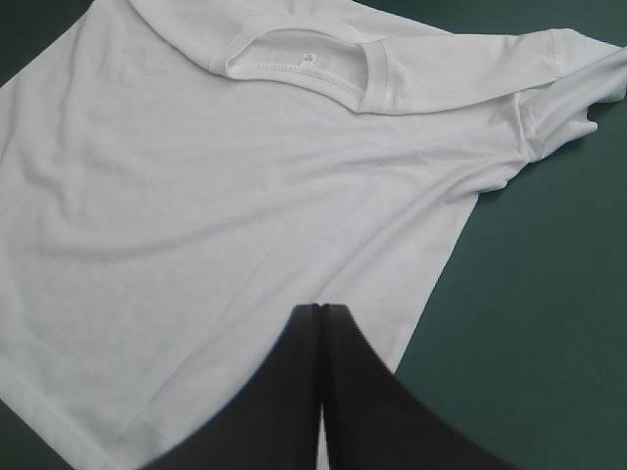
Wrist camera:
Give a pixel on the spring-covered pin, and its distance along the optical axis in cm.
This image doesn't seem to have a spring-covered pin in it.

Tell me how far into the scene the spot at pixel (564,163) sits, measured from the camera.
about 44.4 centimeters

Where in the image do you see the T-shirt, and how far from the camera (in cm)?
(226,196), 45.8 centimeters

